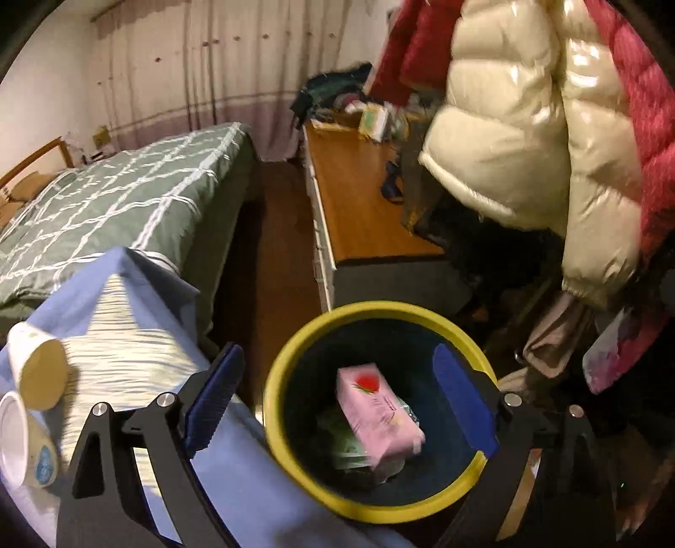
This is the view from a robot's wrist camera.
**Question:** Where along the depth axis is the wooden desk at pixel (359, 202), counting from the camera?
**Answer:** around 72.4 cm

**Question:** How far does the surface at (467, 337) sit from the blue table cloth at pixel (236, 476)?
**Answer:** around 26.0 cm

**Question:** The green checked cover at pixel (118, 202) from the wooden desk at pixel (359, 202), distance?
**Answer:** around 94.8 cm

**Question:** If I'm looking through this camera, how far away is the green checked cover at pixel (118, 202)?
**Answer:** around 74.3 cm

**Question:** Checking: how far is the pink milk carton at pixel (378, 411) from the yellow-rimmed bin at pixel (279, 380)?
**Answer:** around 10.4 cm

**Question:** how far apart the surface at (457, 161) and the surface at (253, 154)
**Answer:** around 184.3 cm

**Question:** Tell me the distance from the viewpoint to the surface at (253, 154).
**Answer:** around 176.2 cm

